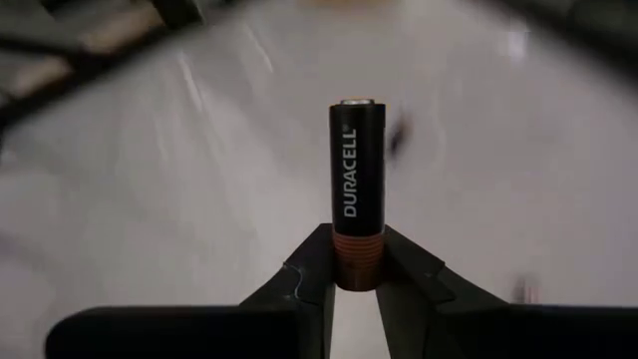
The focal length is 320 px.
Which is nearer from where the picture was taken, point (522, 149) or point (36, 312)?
point (522, 149)

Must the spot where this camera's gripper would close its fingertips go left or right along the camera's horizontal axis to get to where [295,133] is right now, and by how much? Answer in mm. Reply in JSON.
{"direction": "left", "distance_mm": 41}

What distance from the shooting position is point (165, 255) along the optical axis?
345mm

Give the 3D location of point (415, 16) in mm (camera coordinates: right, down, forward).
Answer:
(125, -219, 429)

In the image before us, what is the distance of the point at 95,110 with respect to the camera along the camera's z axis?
0.524m

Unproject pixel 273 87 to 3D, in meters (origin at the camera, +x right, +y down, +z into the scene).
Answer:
(-0.064, -0.126, 0.435)

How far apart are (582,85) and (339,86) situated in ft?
0.827

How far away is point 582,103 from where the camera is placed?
1.005 feet

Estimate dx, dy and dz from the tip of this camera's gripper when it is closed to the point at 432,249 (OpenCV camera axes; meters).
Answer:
(0.084, 0.040, 0.167)

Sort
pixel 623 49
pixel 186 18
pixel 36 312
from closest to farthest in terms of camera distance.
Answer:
pixel 623 49, pixel 36 312, pixel 186 18

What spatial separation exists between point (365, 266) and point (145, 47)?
0.620m

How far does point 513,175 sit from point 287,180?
220 millimetres

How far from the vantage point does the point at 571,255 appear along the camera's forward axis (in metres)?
0.247

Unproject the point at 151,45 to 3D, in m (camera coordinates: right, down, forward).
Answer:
(-0.295, -0.235, 0.556)

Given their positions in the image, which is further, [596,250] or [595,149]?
[595,149]

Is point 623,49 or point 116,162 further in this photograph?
point 116,162

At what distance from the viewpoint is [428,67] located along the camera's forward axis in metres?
0.380

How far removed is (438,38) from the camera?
1.307ft

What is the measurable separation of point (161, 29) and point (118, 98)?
5.88 inches

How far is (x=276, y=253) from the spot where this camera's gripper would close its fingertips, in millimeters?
216

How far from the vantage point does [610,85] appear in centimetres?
30.7

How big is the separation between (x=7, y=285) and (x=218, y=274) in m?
0.286

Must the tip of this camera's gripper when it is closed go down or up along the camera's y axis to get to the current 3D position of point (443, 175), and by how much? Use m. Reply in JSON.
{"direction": "up", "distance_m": 0.024}

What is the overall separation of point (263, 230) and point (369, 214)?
0.263 m

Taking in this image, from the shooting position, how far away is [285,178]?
0.355 m

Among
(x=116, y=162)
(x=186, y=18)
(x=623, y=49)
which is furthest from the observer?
(x=186, y=18)

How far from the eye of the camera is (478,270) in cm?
25.8
